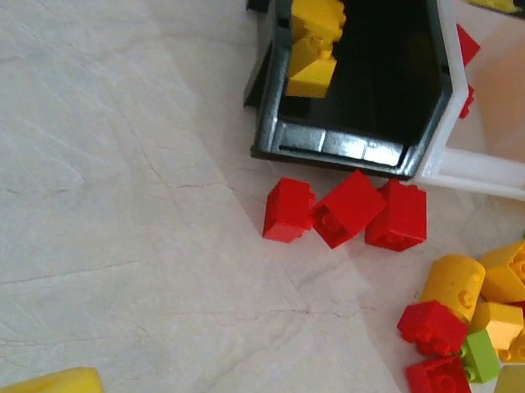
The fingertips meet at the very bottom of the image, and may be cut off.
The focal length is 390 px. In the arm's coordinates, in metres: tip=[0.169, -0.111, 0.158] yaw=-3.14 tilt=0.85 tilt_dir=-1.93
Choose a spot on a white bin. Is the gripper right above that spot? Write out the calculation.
White bin: pixel (500, 110)
Going straight down, the gripper lands at: (201, 378)
Error right in the image ≈ 0.245 m
Error up in the image ≈ 0.225 m
Image right, in the arm's axes = (cos(yaw), sin(yaw)) = (cos(-3.14), sin(-3.14)) = (-1.000, -0.002)
Image up, in the arm's axes = (-sin(yaw), cos(yaw)) = (0.002, -1.000)
Move = error right × image right + error up × image up = 0.245 × (-1.000, -0.002) + 0.225 × (0.002, -1.000) = (-0.245, -0.225) m
Goal = tip + move = (0.169, -0.111) + (-0.245, -0.225) = (-0.076, -0.336) m
Length of the move = √((-0.245)² + (-0.225)²) = 0.333 m
Lined up (within 0.02 m)? 0.333 ≥ 0.02, so no
